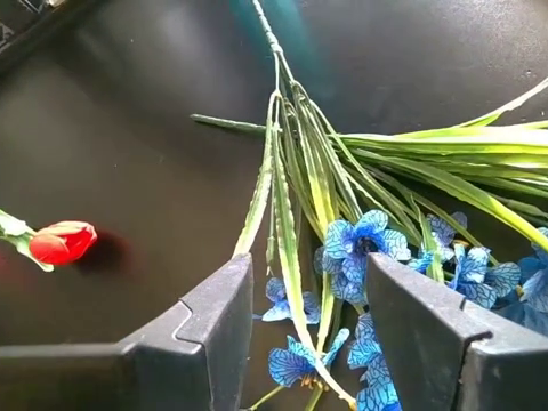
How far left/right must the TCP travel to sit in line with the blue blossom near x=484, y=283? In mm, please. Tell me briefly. 76 mm to the right to line up with the blue blossom near x=484, y=283.
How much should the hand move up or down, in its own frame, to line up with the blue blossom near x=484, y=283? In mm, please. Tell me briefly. Around 31 mm down, I think.
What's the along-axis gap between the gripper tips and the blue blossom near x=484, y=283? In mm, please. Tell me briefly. About 41 mm along the axis.
